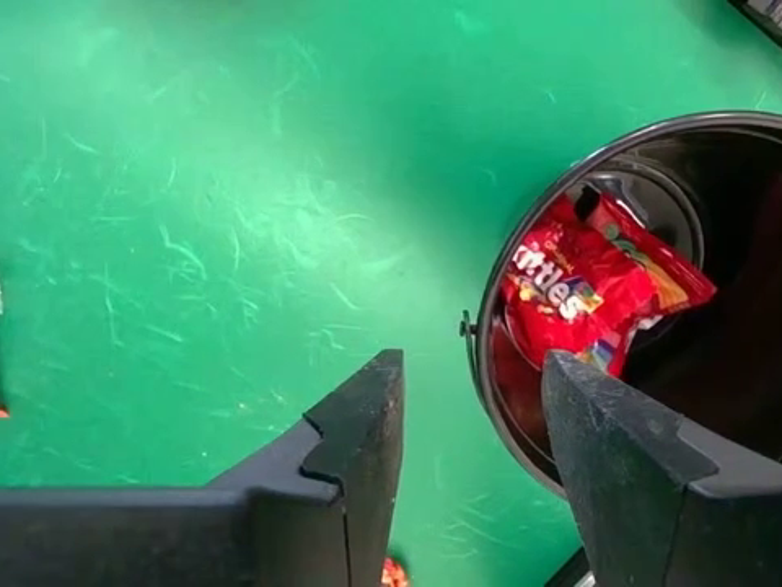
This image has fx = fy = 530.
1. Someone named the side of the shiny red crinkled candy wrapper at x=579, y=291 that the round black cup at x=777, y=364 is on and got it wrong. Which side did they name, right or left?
left
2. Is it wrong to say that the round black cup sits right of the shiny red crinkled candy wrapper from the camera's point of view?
no
